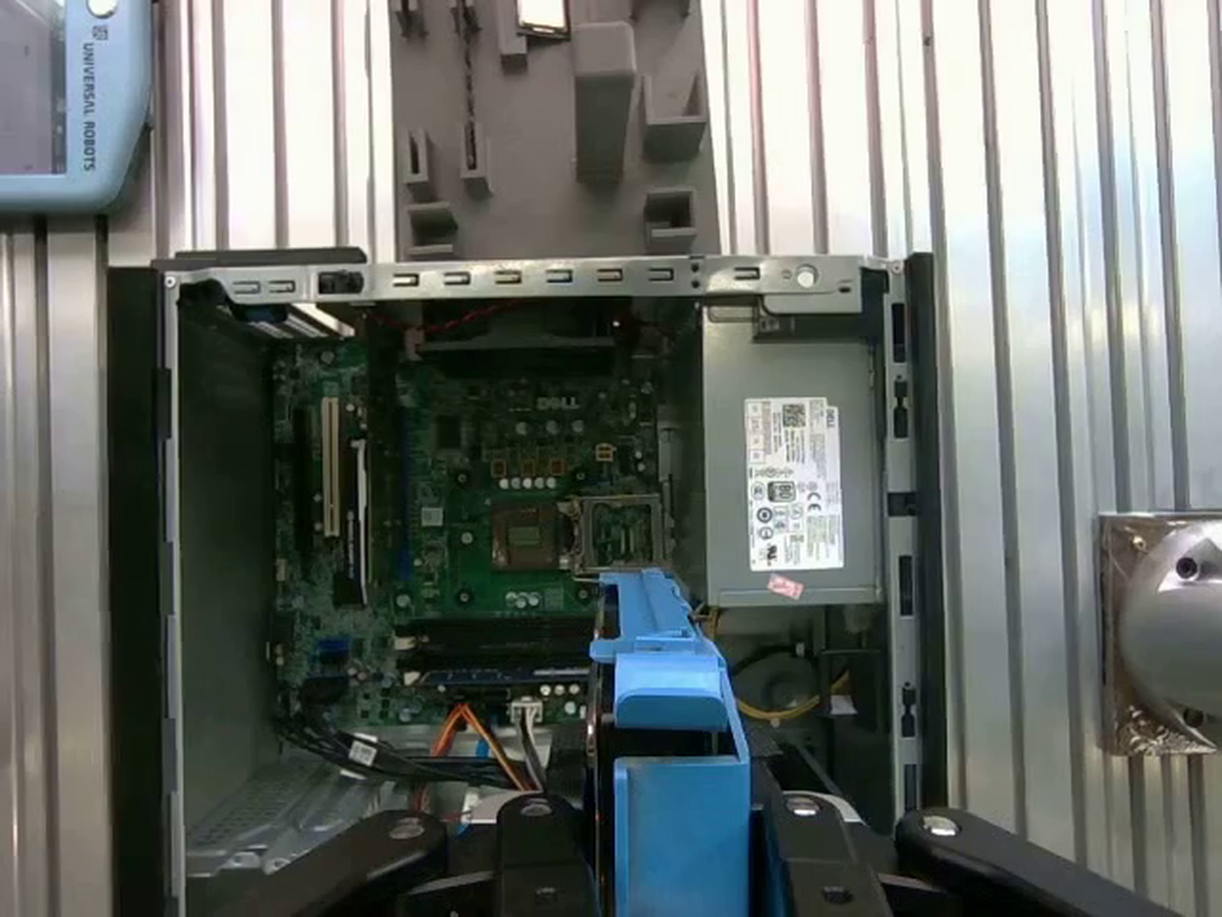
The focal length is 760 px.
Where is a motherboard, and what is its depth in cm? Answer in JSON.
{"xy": [461, 497], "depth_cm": 47.8}
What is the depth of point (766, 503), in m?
0.341
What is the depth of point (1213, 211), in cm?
51.5
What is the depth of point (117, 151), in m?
0.466
